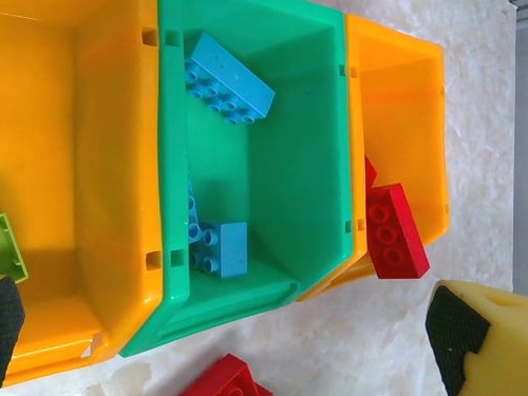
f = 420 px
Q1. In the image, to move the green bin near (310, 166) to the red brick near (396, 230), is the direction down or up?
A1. down

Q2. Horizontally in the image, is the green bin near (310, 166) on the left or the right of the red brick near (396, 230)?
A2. left

